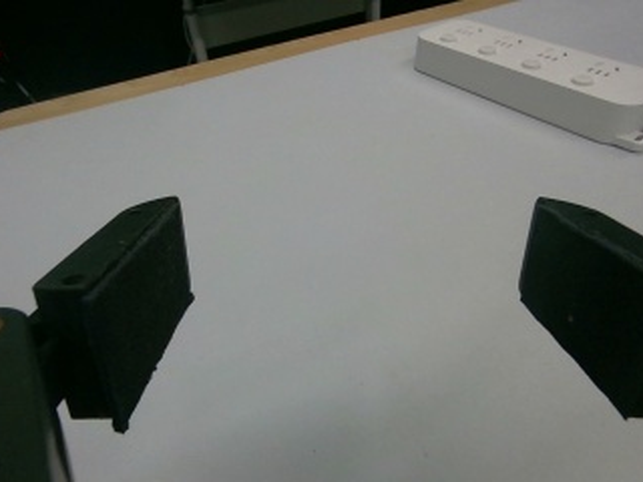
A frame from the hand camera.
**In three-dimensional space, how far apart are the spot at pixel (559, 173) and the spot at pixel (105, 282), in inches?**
It comes to 12.0 inches.

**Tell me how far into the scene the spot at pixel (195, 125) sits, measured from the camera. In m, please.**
It's about 0.388 metres away.

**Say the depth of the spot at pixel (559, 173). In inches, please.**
The depth is 11.7 inches.

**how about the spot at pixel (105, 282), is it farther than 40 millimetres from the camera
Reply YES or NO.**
YES

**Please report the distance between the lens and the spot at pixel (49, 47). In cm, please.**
Its depth is about 165.2 centimetres.

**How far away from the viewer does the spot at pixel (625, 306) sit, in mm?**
Approximately 77 millimetres.

